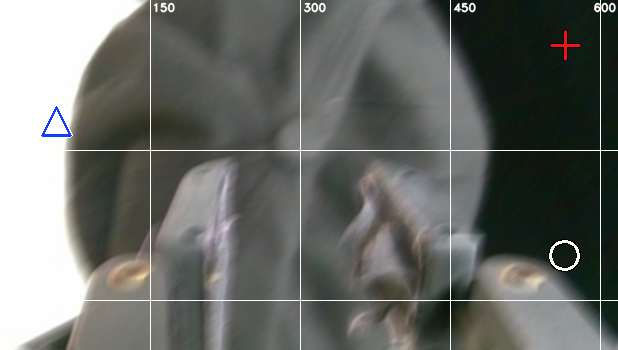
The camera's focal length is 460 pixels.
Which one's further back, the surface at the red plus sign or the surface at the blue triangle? surface at the red plus sign
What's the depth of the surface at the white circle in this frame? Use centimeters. 114.1
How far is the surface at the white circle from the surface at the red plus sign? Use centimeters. 47.8
